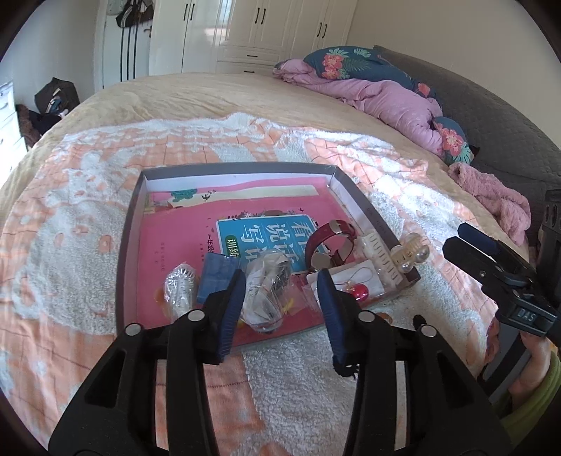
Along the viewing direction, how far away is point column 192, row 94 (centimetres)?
The depth of point column 192, row 94 is 68.0 centimetres.

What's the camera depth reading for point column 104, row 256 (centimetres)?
The picture puts point column 104, row 256 at a depth of 17.9 centimetres.

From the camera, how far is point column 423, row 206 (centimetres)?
The picture puts point column 423, row 206 at a depth of 39.9 centimetres.

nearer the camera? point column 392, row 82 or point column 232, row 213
From the camera's viewpoint, the closer of point column 392, row 82 and point column 232, row 213 is point column 232, row 213.

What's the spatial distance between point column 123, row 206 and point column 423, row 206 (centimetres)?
Going straight from point column 123, row 206 to point column 423, row 206 covers 54.9 centimetres.

